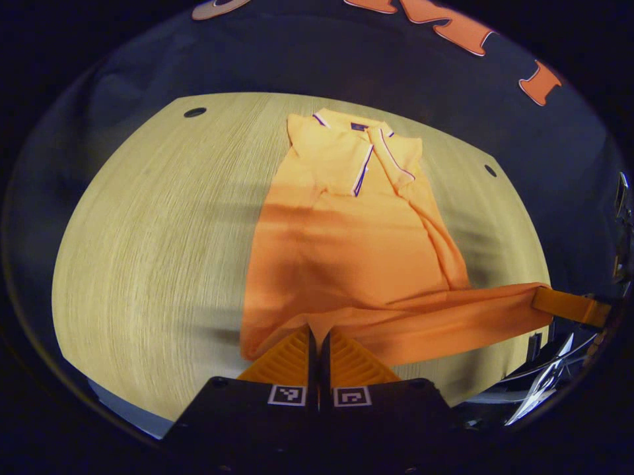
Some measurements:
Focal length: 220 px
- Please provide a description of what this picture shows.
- A wide-angle view shows an orange garment with a collar lying on a light wood-grain table, with its lower edge held by a gripper in the foreground and by another at the right, against a dark fabric backdrop bearing orange lettering.
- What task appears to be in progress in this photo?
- Folding or spreading out a garment
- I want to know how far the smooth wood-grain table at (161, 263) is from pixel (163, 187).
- 0.137m
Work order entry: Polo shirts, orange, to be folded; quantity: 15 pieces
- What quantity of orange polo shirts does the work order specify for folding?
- The work order specifies 15 pieces.
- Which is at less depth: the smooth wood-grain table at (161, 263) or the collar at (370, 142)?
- The smooth wood-grain table
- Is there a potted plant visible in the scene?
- No, there is not.
